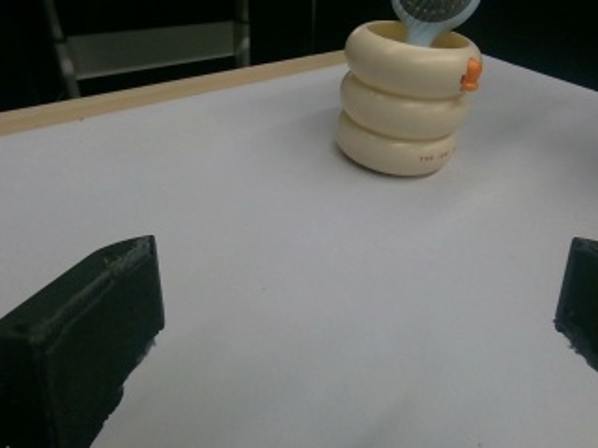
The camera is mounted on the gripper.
Estimate how far from the lens point <397, 60> is. (Unit: cm) No need to be exact.
Around 27 cm.

Give me the difference in range between point <86, 71> and point <238, 366>, the first being farther. (Unit: cm) No need to be exact.
by 134 cm

dist point <86, 71> to point <255, 320>, in cm? No need to be exact.
Approximately 164 cm.

From the camera, how far is point <178, 27>, in cm? No need to be exact.
The camera is 166 cm from point <178, 27>.

